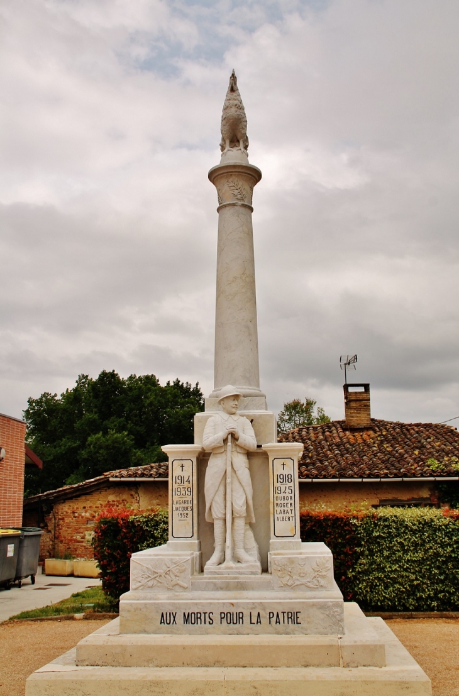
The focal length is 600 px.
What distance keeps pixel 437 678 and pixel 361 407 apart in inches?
547

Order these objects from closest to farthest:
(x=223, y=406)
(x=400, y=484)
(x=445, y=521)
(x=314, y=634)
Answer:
(x=314, y=634)
(x=223, y=406)
(x=445, y=521)
(x=400, y=484)

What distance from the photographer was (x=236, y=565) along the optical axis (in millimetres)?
5660

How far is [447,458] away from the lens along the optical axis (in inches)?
634

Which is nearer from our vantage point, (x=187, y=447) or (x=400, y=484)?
(x=187, y=447)

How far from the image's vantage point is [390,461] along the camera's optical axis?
16.1 metres

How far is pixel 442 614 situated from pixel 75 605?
6.04 m

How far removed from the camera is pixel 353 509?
10.3 metres

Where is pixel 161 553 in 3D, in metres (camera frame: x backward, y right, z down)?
(-5.77, -0.66, 1.99)

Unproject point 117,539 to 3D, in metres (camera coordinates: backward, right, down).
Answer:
(-10.00, -1.89, 3.21)

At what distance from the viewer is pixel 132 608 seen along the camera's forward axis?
537 cm

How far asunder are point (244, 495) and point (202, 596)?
3.32 feet

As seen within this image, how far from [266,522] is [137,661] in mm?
1775

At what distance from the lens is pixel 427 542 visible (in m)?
9.62

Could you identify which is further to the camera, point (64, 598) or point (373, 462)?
point (373, 462)

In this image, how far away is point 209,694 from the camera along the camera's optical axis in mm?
4680

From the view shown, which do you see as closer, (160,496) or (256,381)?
(256,381)

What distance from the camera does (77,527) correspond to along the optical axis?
17.5 m

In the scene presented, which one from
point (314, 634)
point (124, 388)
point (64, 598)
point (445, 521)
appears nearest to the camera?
point (314, 634)

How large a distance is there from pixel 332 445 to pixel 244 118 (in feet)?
41.0

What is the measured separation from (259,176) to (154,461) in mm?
23359

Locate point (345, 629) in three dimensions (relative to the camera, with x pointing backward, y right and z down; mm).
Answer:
(-5387, 1050, 2549)

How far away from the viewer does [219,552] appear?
5797 mm
